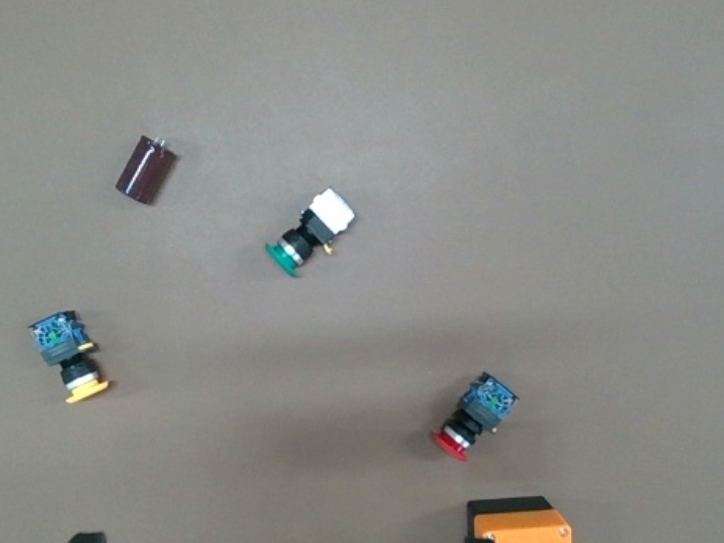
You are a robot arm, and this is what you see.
Guess the length of the dark cylinder at (150, 163). In meters, please. Round it. -> 0.05
How wide does the dark cylinder at (150, 163) measure, in meters? Round it. -> 0.03
How far away does the dark cylinder at (150, 163) sit from the point where this was shot, in meters? Round it. -> 0.51
